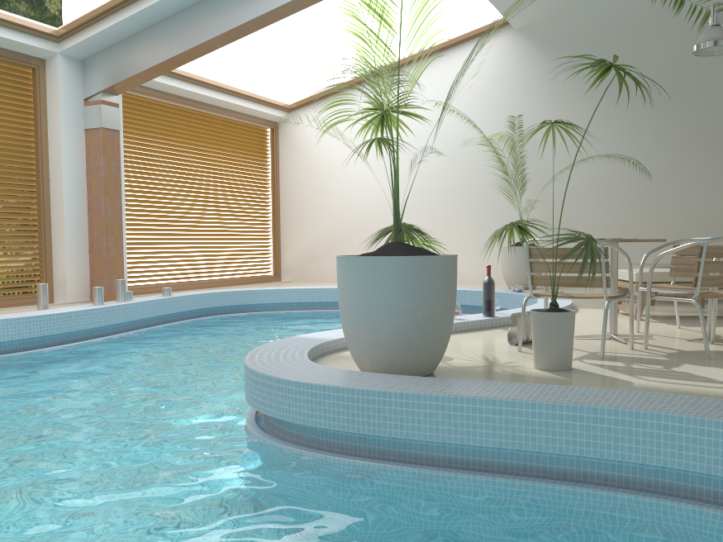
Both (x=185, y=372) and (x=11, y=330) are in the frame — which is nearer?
(x=185, y=372)

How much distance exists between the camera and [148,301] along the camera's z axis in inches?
338

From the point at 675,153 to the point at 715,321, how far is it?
6.74m

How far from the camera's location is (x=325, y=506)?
2694mm

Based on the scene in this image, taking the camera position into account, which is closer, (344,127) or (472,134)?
(472,134)

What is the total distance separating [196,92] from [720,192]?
26.2 ft

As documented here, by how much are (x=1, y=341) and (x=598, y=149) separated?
8.80m

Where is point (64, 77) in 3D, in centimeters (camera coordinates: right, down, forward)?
(-364, -237, 908)

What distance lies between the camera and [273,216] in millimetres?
13894

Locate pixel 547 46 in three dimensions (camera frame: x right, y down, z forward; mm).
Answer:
(2961, -3570, 11709)

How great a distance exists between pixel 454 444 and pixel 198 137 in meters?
10.0

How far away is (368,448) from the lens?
10.9ft

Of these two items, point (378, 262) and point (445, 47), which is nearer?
point (378, 262)

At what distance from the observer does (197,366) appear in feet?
19.3

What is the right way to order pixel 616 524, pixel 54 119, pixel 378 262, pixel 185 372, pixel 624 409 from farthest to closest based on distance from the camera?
1. pixel 54 119
2. pixel 185 372
3. pixel 378 262
4. pixel 624 409
5. pixel 616 524

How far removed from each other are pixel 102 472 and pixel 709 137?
33.6ft

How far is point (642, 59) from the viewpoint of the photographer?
1110cm

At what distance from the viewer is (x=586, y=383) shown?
3633 mm

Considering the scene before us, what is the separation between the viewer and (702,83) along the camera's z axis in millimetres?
10761

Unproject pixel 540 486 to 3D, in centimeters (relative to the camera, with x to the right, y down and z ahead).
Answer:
(71, 85, 288)

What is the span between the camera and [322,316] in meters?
9.76

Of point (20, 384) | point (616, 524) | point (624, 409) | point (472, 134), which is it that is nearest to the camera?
point (616, 524)

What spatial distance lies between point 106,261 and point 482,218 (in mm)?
6075
